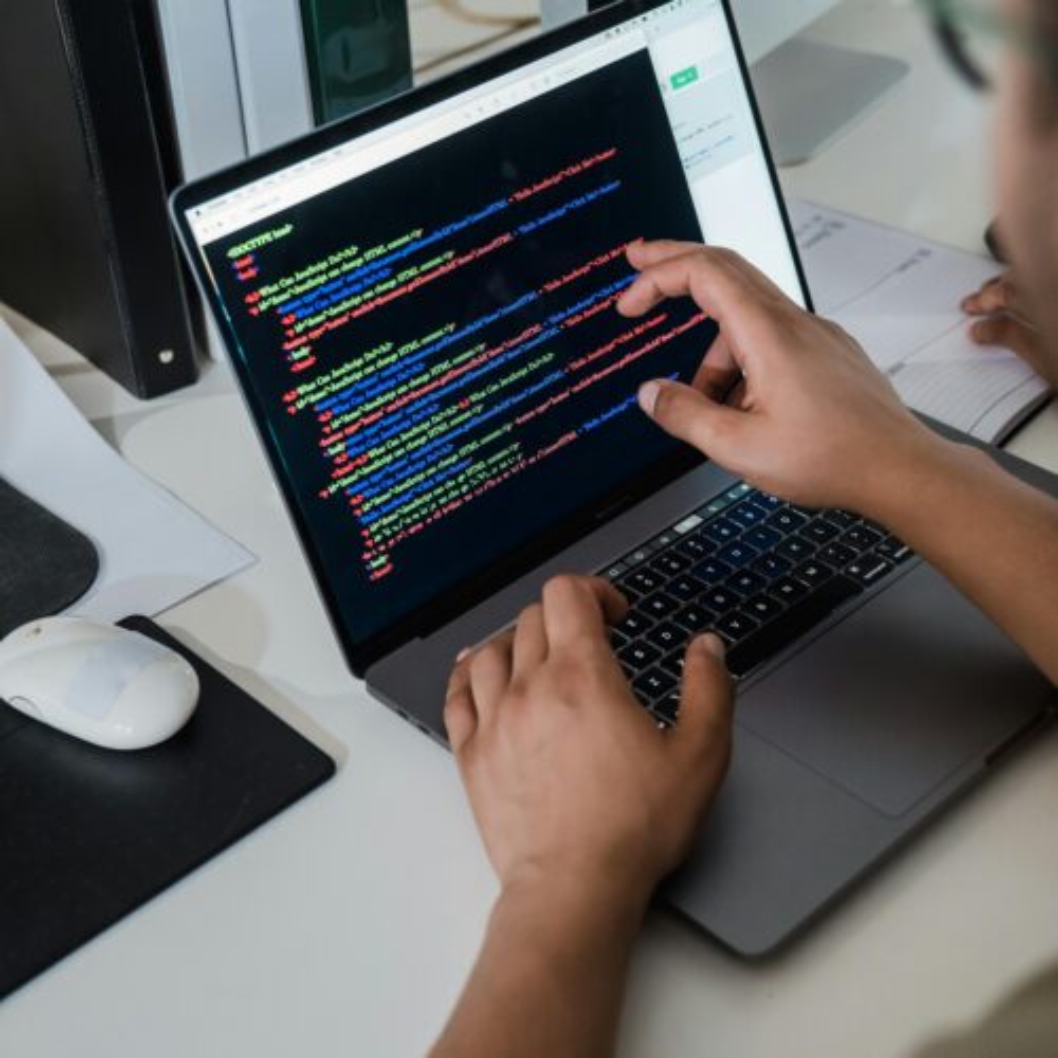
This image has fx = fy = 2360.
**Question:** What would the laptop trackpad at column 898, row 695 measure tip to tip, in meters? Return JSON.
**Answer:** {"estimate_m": 0.151}

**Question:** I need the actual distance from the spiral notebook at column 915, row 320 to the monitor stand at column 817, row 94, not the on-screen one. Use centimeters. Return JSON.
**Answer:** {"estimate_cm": 36.3}

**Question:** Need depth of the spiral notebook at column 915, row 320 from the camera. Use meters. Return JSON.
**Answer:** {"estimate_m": 1.568}

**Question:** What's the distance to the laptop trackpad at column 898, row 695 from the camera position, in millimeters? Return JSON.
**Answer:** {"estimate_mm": 1231}

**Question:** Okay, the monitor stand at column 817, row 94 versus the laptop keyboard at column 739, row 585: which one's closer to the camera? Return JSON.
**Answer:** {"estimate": "laptop keyboard"}

